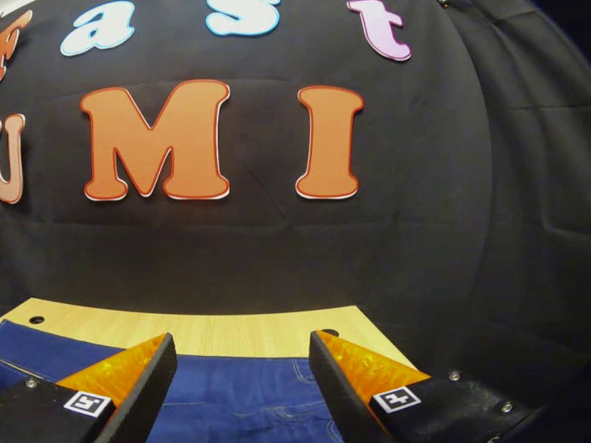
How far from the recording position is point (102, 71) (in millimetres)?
495

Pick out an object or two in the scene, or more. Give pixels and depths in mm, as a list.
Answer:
- light wooden table [201, 329]: 656 mm

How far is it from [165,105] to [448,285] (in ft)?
3.182

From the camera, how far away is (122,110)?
1.774 feet

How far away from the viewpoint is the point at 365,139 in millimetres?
695

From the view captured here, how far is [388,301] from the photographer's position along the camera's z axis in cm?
79.9

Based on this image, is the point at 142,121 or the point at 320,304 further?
the point at 320,304

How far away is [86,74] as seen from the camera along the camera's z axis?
47.6 cm

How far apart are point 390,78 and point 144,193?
0.819 meters

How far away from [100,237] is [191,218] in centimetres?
29.3

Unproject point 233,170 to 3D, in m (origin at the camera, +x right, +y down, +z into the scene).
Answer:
(-0.148, -0.142, 0.634)

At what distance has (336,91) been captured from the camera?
2.117 ft

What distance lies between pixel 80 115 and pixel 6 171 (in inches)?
14.74

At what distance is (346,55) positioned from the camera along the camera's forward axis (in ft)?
2.156

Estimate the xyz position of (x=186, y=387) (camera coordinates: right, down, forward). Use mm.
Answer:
(-192, 379, 408)

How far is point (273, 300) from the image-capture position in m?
0.755
